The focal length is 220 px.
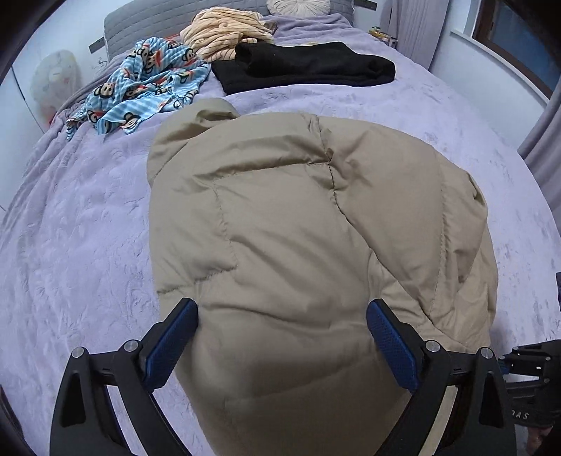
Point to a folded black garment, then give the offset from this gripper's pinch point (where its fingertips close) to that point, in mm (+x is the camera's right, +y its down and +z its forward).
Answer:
(305, 66), offset (53, -435, 252)

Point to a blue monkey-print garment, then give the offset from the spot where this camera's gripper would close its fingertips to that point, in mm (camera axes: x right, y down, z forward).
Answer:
(147,84), offset (-349, -440, 240)

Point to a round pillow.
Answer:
(298, 6)

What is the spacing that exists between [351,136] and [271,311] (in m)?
0.10

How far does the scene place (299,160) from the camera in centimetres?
11.7

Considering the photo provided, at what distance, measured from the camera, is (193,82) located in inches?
15.44

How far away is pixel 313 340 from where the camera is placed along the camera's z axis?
90 millimetres

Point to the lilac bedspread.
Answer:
(77, 245)

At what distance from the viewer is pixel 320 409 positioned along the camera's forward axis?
77mm

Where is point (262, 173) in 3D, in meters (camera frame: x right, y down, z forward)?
(-0.011, -0.037, 0.117)

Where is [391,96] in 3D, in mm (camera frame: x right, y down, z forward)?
(253, -332, 375)

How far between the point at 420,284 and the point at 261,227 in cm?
8.7

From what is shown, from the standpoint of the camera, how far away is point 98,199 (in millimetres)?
247

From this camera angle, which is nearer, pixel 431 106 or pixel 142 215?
pixel 142 215

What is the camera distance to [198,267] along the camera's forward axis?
4.18 inches

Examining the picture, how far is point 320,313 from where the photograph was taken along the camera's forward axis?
93 mm

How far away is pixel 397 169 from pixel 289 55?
0.49 meters

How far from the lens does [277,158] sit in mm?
116

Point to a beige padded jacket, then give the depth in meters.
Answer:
[298,224], 0.104 meters

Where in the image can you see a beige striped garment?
(224, 31)

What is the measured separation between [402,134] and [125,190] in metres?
0.34

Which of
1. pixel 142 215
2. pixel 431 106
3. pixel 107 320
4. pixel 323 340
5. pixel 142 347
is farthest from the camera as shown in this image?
pixel 431 106

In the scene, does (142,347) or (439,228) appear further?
(439,228)
